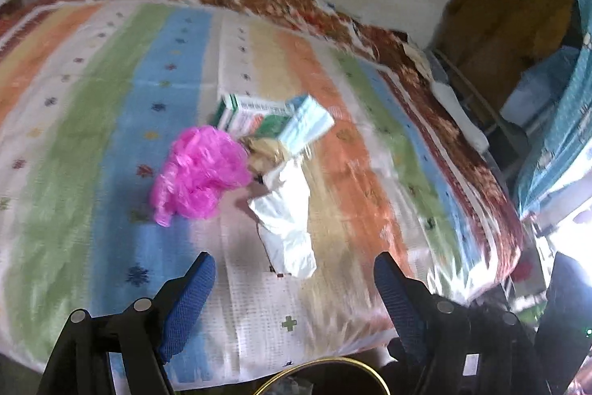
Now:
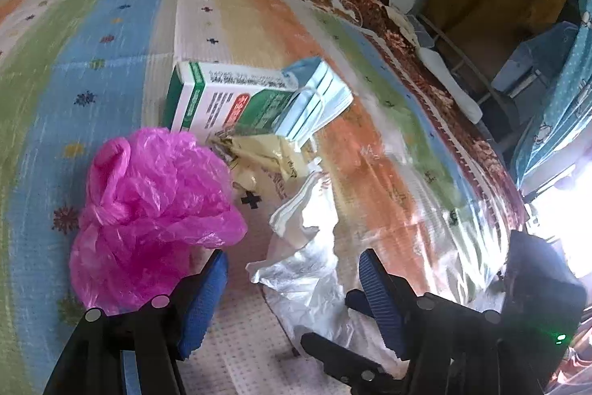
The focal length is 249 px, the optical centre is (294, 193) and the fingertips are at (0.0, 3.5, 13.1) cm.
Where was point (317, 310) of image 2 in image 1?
[289, 243]
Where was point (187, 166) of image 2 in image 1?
[224, 150]
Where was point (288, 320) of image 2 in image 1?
[270, 247]
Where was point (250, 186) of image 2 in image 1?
[259, 168]
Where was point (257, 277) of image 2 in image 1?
[253, 206]
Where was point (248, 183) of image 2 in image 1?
[258, 167]
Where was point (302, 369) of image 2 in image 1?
[274, 281]
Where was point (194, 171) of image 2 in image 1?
[228, 151]
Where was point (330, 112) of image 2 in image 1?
[316, 130]
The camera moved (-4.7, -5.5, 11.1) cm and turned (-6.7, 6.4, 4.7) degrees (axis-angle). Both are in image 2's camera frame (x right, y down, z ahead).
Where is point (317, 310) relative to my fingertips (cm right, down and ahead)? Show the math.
Match in image 1: (289, 243)
Lens distortion: too large to triangulate
Estimated depth ≈ 15.3 cm
Right of the camera ≈ 1.6 cm
Down from the camera ≈ 7.8 cm
Offset = (right, down, depth) - fingertips = (1.6, 7.8, 15.3) - (0.0, 3.5, 13.1) = (1.6, 4.3, 2.2) cm
Would the fingertips close on that exact spot? no
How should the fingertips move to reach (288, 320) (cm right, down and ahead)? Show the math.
Match in image 1: (270, 247)
Lens distortion: too large to triangulate
Estimated depth ≈ 15.3 cm
Right of the camera ≈ -0.4 cm
Down from the camera ≈ 8.6 cm
Offset = (right, down, depth) - fingertips = (-0.4, 8.6, 15.3) - (0.0, 3.5, 13.1) = (-0.4, 5.1, 2.2) cm
Would the fingertips close on that exact spot? no
